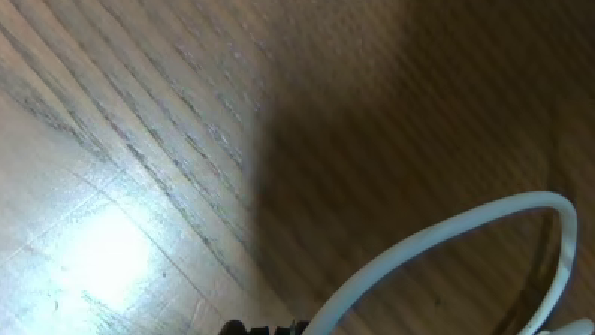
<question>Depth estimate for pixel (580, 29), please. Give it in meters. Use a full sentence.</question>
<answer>Measured from the camera, pixel (580, 29) is 0.141 m away.</answer>
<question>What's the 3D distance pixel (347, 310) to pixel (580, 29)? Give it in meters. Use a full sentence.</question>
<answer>Taking depth into account, pixel (347, 310) and pixel (580, 29) are 0.105 m apart.</answer>
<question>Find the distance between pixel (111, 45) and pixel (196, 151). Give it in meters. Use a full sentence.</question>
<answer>A straight line from pixel (111, 45) to pixel (196, 151) would be 0.038 m long.</answer>
